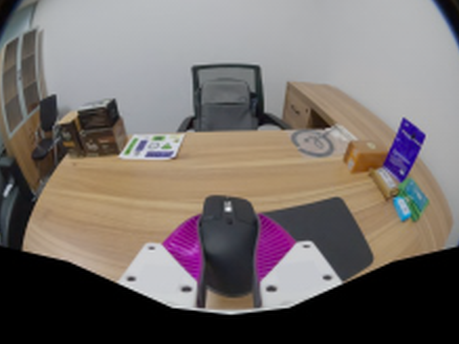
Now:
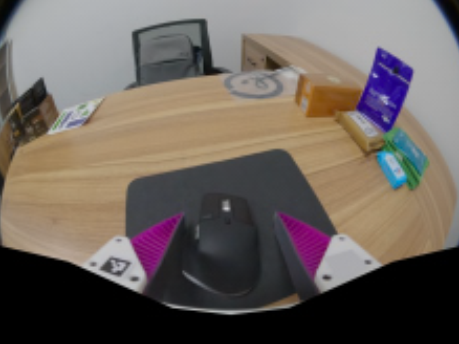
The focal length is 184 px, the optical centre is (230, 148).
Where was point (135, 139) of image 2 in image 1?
[237, 182]
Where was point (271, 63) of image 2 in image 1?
[315, 116]
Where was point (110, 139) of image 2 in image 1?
[211, 179]
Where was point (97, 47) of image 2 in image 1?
[144, 69]
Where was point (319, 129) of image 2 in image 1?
[359, 182]
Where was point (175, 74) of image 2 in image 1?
[233, 117]
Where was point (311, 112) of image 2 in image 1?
[354, 170]
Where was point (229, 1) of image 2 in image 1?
[274, 44]
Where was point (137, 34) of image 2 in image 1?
[196, 70]
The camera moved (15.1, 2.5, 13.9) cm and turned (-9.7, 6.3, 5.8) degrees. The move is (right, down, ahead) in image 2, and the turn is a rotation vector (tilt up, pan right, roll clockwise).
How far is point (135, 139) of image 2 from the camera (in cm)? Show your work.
In image 1: (237, 182)
Lens distortion: too large to triangulate
Depth ≈ 31.2 cm
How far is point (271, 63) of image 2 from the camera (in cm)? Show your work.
In image 1: (315, 116)
Lens distortion: too large to triangulate
Depth ≈ 86.7 cm
